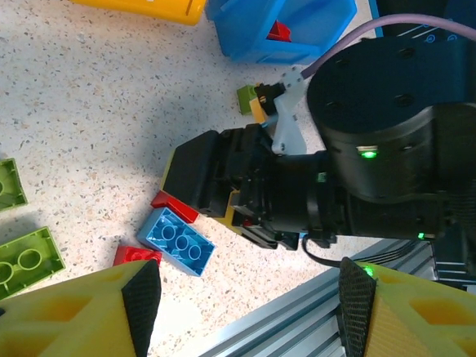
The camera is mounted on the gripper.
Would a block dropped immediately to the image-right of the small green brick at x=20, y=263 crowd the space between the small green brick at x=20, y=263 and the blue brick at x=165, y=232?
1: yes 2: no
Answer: 1
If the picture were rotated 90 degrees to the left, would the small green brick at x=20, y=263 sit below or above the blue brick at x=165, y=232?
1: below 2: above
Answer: 1
